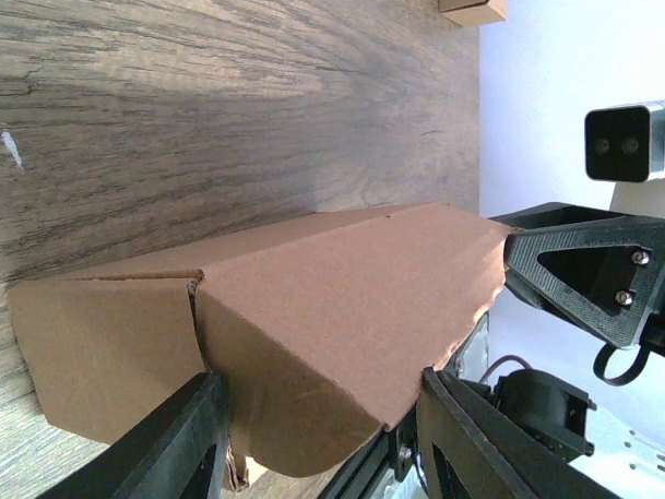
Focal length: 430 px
Determine whether the gripper is lined up with the cardboard box seen at column 321, row 312 to a tolerance of 3cm.
Yes.
For this image, determine the depth of the cardboard box seen at column 321, row 312. A rough figure will do. Tell me briefly.
About 10cm from the camera.
